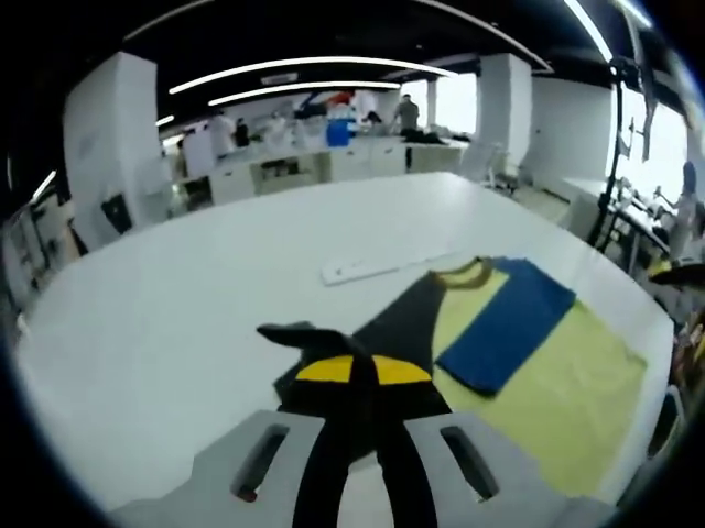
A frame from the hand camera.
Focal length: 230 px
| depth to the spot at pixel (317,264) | 431 mm |
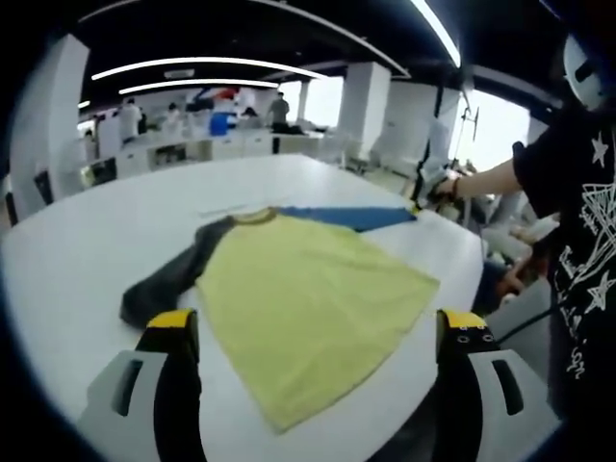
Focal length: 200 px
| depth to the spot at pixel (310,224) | 494 mm |
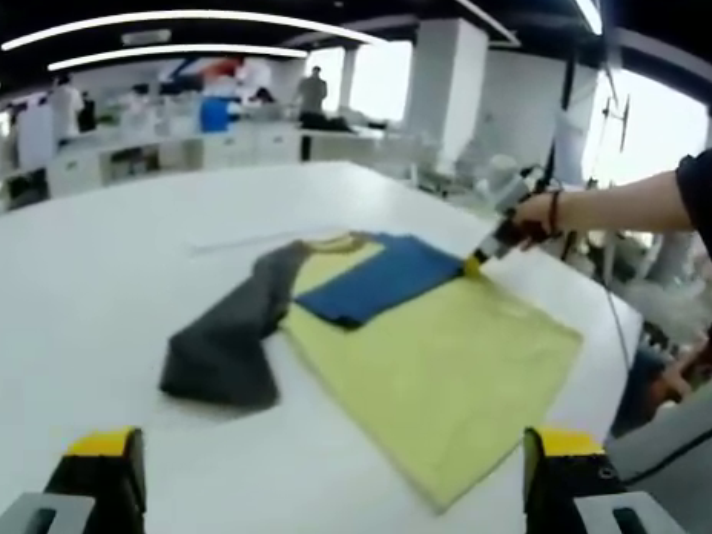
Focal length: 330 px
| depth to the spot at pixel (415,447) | 238 mm |
